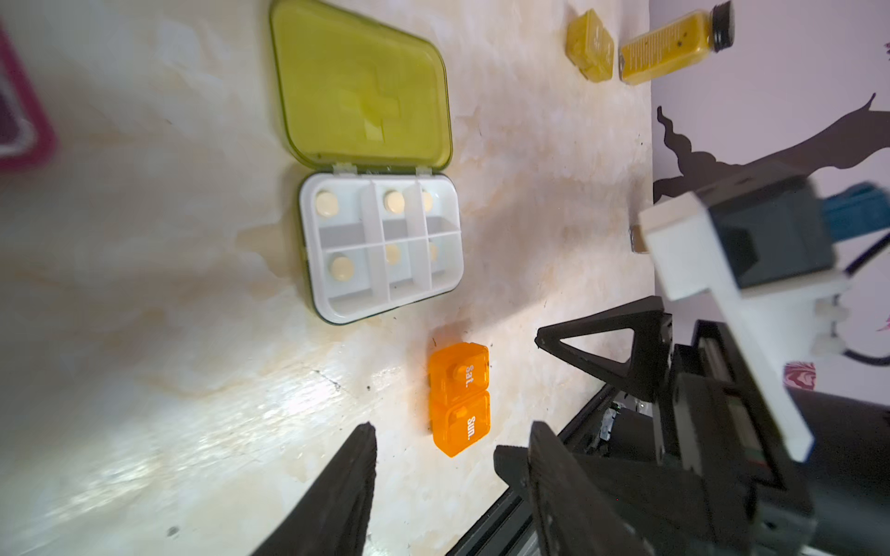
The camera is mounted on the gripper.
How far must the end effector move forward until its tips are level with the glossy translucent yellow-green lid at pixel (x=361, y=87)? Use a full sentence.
The fingertips would draw even with the glossy translucent yellow-green lid at pixel (x=361, y=87) after a forward move of 5.0 in.
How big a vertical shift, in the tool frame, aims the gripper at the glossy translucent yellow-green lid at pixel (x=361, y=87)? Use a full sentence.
The gripper-frame vertical offset from the gripper line to the glossy translucent yellow-green lid at pixel (x=361, y=87) comes out to 3.7 in up.
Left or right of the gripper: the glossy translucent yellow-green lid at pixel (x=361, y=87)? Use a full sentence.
To reach the glossy translucent yellow-green lid at pixel (x=361, y=87), the hand has to go left.
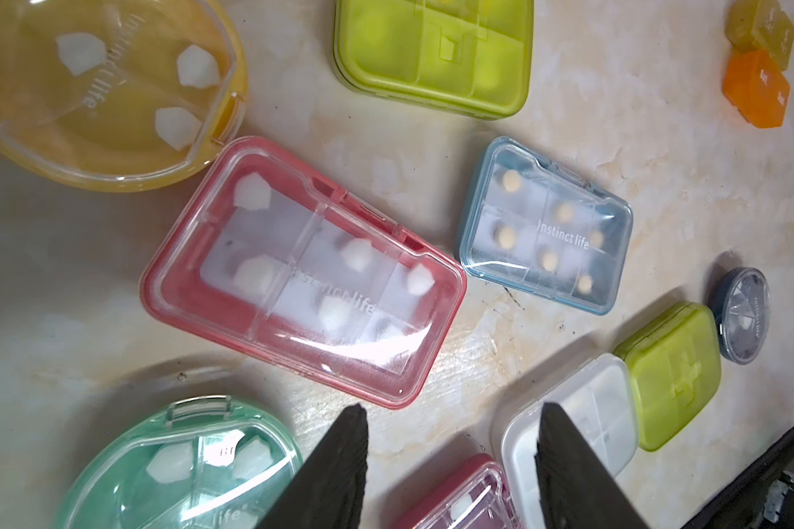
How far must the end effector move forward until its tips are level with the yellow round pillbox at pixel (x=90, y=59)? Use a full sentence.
The fingertips would draw even with the yellow round pillbox at pixel (x=90, y=59) after a forward move of 2.8 in.
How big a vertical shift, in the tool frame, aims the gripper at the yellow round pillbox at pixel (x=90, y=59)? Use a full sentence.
The gripper-frame vertical offset from the gripper line to the yellow round pillbox at pixel (x=90, y=59) comes out to 3.0 in up.
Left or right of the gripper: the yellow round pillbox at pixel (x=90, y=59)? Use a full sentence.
To reach the yellow round pillbox at pixel (x=90, y=59), the hand has to go left.
